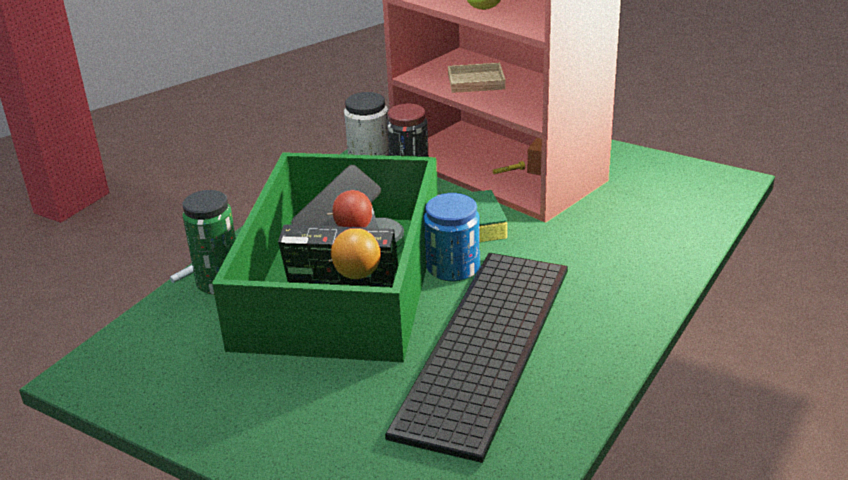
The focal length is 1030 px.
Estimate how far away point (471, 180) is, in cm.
183.6
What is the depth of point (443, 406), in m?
1.33
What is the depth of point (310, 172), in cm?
172.3
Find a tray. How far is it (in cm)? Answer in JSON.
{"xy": [476, 77], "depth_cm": 182.8}
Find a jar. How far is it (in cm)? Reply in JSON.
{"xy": [366, 124], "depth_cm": 181.0}
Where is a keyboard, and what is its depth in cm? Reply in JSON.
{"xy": [479, 359], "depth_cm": 141.0}
